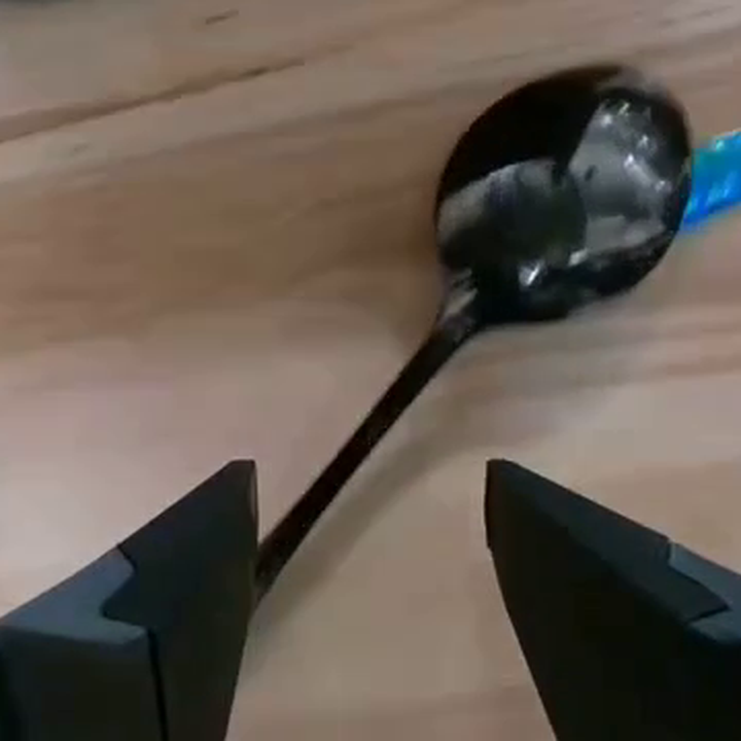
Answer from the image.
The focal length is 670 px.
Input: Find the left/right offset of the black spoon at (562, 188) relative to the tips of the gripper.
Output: right by 3.0 cm
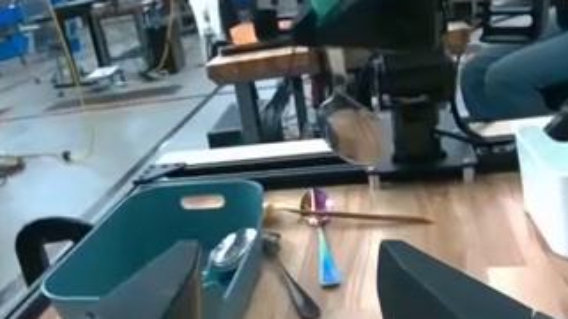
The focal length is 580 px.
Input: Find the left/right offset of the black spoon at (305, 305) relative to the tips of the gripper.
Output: right by 4.1 cm
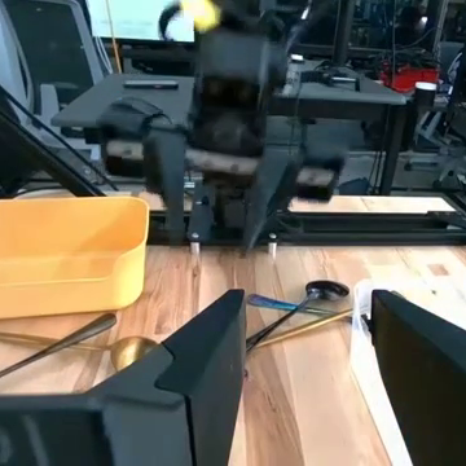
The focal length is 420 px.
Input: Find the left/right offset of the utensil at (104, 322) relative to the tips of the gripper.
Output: left by 18.6 cm
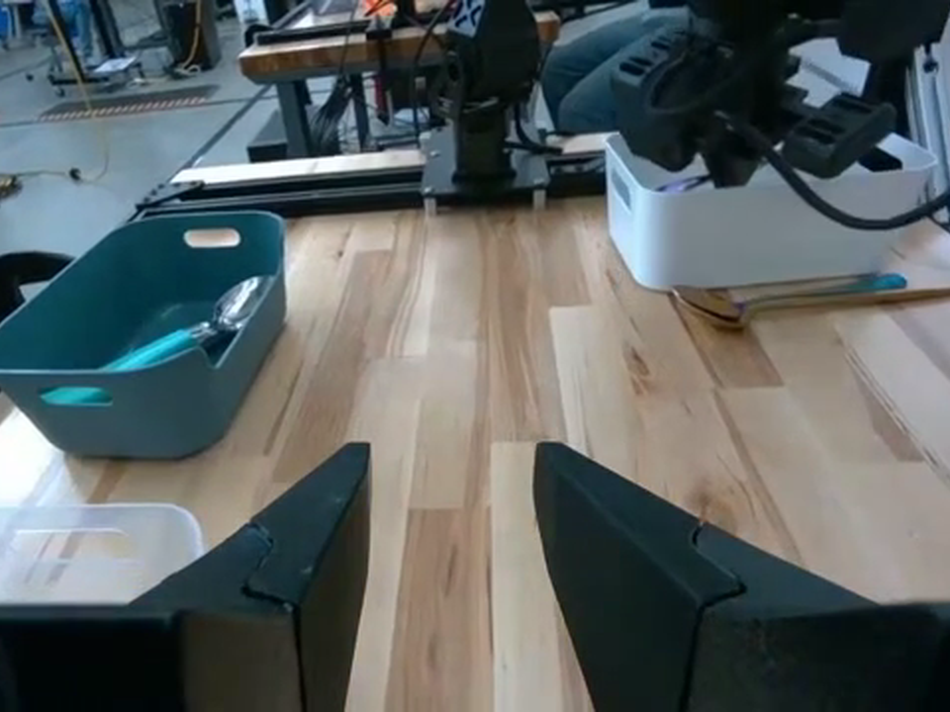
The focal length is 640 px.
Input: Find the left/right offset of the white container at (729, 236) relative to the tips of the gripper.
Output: right by 21.3 cm
